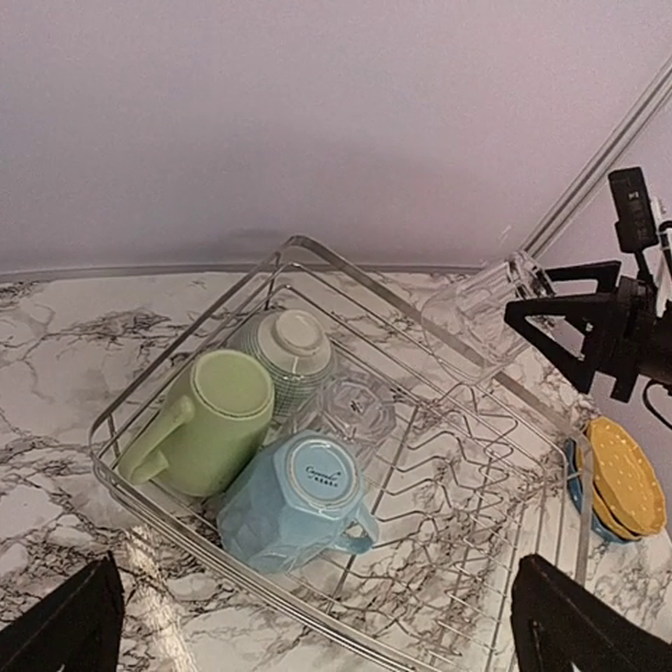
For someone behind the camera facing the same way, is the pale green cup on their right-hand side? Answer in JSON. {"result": "no"}
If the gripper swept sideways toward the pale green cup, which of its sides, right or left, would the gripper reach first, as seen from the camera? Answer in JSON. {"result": "right"}
